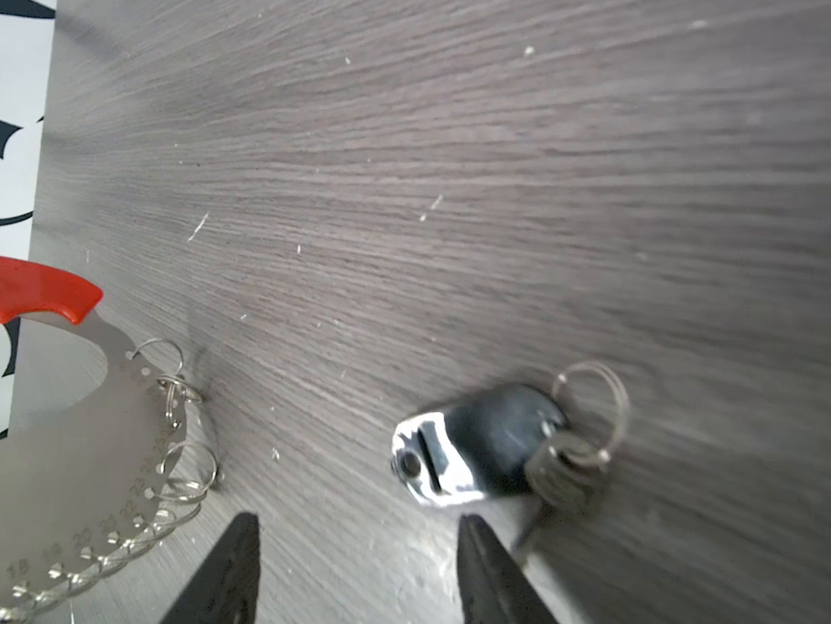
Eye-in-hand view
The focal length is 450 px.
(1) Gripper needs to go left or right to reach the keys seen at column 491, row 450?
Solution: Right.
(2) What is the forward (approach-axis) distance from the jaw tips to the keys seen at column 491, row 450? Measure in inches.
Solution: 0.6 inches.
